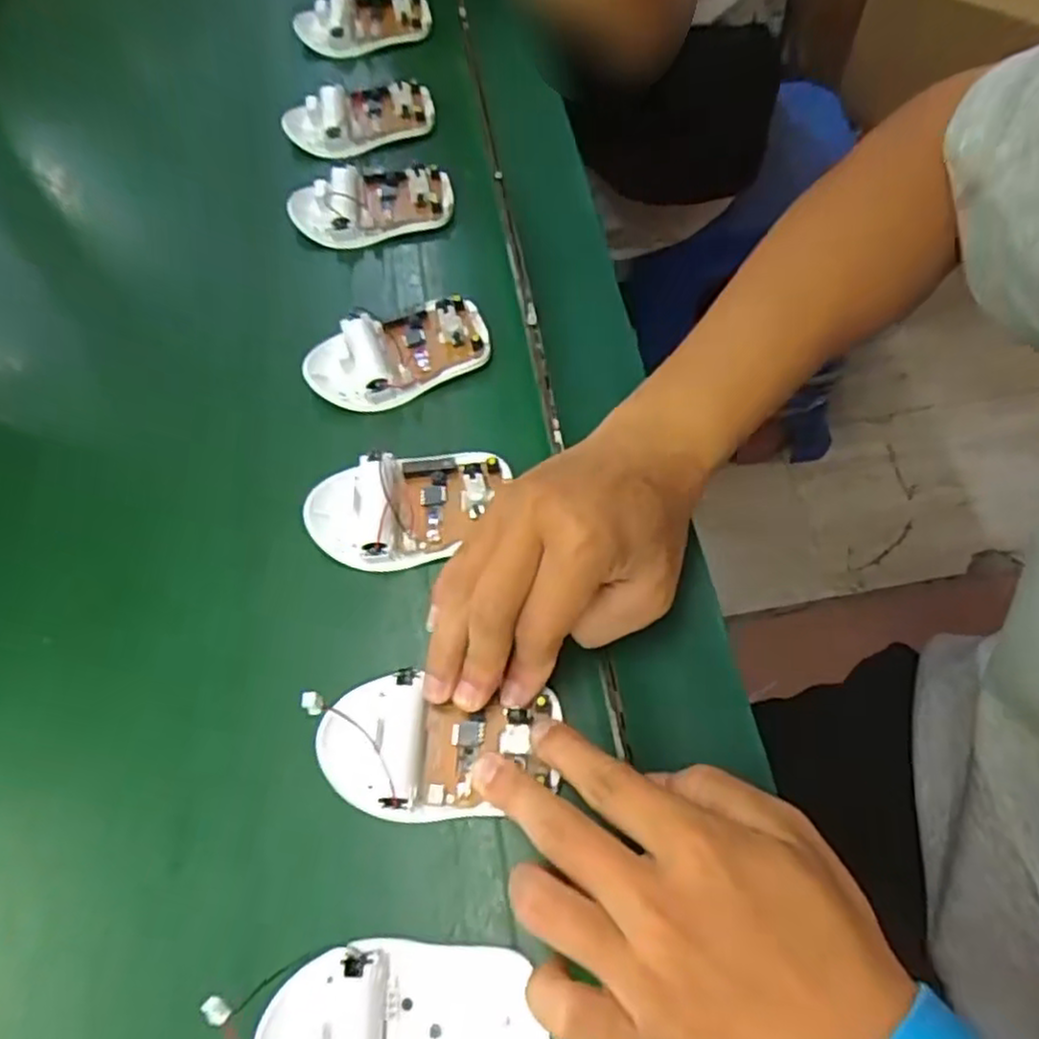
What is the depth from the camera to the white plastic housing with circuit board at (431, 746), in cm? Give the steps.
Edges: (315, 741), (563, 720)
Physical size parallel to the image plane ≈ 10.0 cm
Size in pixels = √((563 − 315)² + (741 − 720)²) = 249 px
Focal length ≈ 730 px
Distance from the camera = focal length × physical size ÷ size in pixels = 730 × 10.0 ÷ 249 = 29.3 cm
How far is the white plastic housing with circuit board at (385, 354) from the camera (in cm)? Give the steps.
Edges: (301, 373), (490, 340)
Physical size parallel to the image plane ≈ 10.3 cm
Size in pixels = √((490 − 301)² + (373 − 340)²) = 192 px
Distance from the camera = focal length × physical size ÷ size in pixels = 730 × 10.3 ÷ 192 = 39.2 cm
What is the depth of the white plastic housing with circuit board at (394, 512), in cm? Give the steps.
Edges: (302, 510), (485, 510)
Physical size parallel to the image plane ≈ 8.7 cm
Size in pixels = 485 − 302 = 183 px
Distance from the camera = focal length × physical size ÷ size in pixels = 730 × 8.7 ÷ 183 = 34.7 cm
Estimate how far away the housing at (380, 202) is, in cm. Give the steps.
Edges: (286, 206), (455, 206)
Physical size parallel to the image plane ≈ 10.3 cm
Size in pixels = 455 − 286 = 169 px
Distance from the camera = focal length × physical size ÷ size in pixels = 730 × 10.3 ÷ 169 = 44.5 cm
